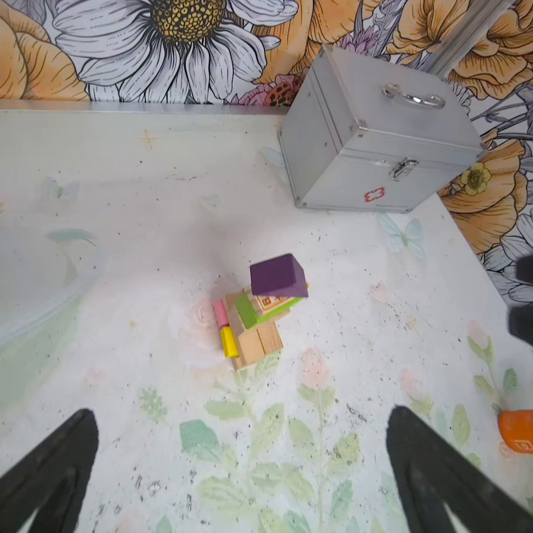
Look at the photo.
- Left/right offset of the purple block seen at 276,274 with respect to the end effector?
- Right: 32 millimeters
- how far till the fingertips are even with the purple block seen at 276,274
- 173 millimeters
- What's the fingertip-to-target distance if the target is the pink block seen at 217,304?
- 265 millimeters
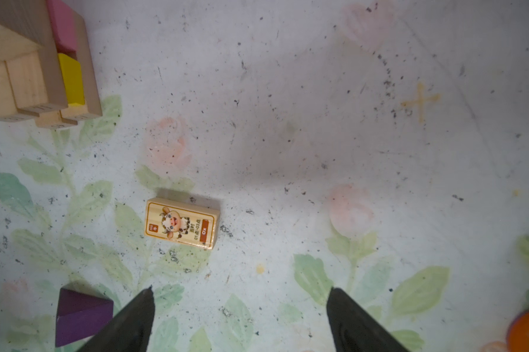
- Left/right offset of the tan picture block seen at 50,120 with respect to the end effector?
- Left: 151 millimeters
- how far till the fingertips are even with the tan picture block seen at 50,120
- 106 millimeters
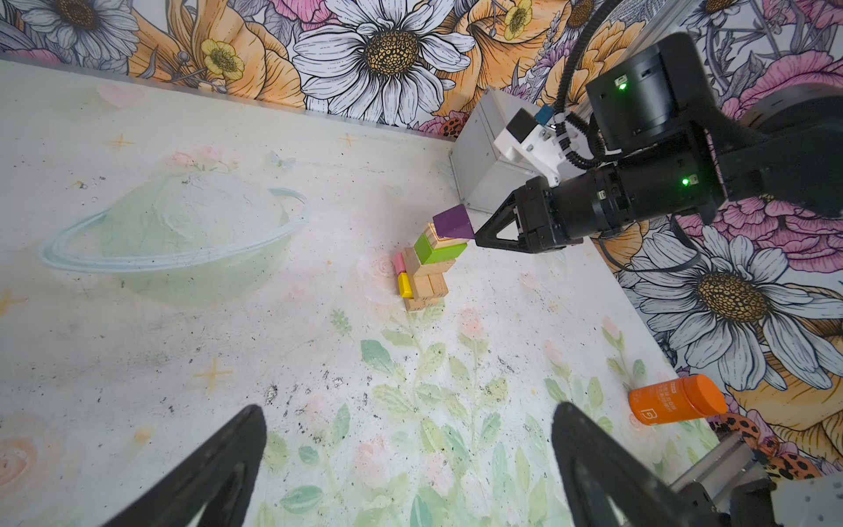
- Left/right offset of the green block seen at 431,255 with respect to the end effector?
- Right: 30 millimeters
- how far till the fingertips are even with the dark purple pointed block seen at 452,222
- 276 millimeters
